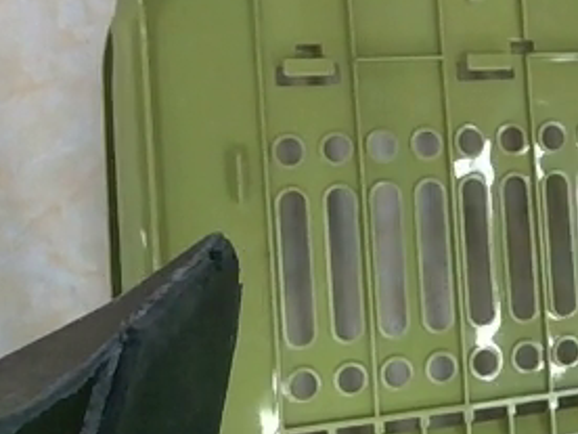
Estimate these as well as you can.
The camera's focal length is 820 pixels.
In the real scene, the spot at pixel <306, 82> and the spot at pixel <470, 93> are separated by 5.7 centimetres, point to point.
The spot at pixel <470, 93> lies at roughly 27.9 centimetres from the camera.
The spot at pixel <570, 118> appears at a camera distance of 28.2 centimetres.
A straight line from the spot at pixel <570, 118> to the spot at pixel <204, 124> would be 12.9 centimetres long.
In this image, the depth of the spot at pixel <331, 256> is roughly 27.6 centimetres.
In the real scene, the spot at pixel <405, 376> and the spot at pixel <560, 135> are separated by 10.1 centimetres, point to point.
